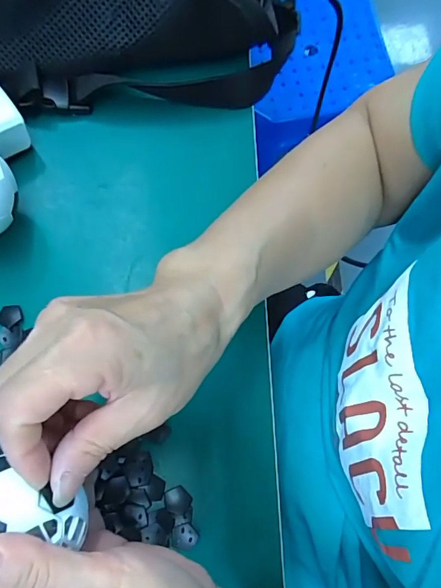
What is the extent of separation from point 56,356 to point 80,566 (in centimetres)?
8.4

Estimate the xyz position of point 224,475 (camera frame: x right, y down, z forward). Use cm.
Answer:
(0.2, 13.1, 26.8)

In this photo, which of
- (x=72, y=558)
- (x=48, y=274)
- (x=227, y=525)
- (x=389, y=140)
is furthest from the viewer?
(x=48, y=274)

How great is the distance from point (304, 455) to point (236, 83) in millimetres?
302

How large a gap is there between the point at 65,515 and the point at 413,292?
20.2cm

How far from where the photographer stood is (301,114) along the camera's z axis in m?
0.824

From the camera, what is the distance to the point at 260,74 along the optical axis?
1.278 feet

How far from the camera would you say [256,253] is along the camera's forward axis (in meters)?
0.224

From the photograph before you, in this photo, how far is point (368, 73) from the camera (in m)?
0.865

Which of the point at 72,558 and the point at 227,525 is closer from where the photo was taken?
the point at 72,558

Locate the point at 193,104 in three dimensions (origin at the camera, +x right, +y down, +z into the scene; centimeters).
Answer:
(-2.8, -14.9, 39.1)

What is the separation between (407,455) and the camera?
197mm

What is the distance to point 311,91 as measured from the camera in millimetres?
841

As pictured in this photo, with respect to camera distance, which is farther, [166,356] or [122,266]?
[122,266]

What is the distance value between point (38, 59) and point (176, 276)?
0.260 meters

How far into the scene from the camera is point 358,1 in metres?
0.902

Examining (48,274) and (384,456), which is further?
(48,274)

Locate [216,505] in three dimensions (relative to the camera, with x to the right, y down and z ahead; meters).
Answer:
(-0.003, 0.149, 0.258)

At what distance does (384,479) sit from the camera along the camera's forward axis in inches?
7.94

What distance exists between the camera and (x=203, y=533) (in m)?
0.246

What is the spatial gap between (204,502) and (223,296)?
0.151 metres

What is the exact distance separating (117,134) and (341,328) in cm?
24.4

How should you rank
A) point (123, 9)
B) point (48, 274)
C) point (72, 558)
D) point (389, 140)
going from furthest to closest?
point (123, 9) → point (48, 274) → point (389, 140) → point (72, 558)
